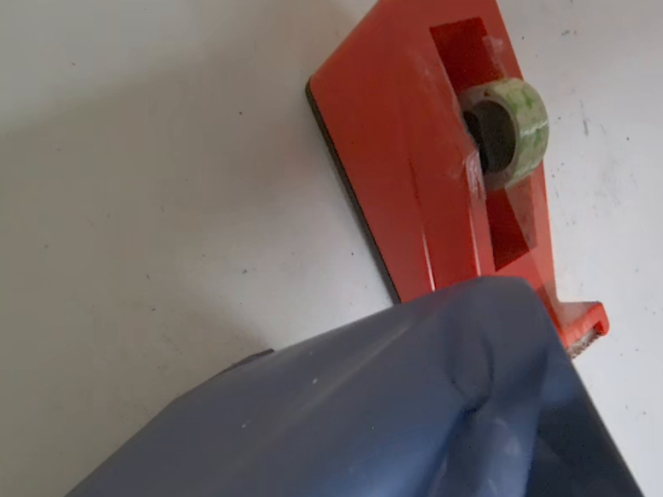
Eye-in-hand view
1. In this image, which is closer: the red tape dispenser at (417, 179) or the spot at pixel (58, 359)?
The spot at pixel (58, 359)
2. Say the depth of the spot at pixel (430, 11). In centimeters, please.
22.0 centimeters
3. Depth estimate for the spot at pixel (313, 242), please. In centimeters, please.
24.8 centimeters
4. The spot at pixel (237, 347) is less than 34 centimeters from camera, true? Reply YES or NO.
YES
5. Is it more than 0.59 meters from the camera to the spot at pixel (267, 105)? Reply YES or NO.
NO
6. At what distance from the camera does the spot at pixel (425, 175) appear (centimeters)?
22.2 centimeters
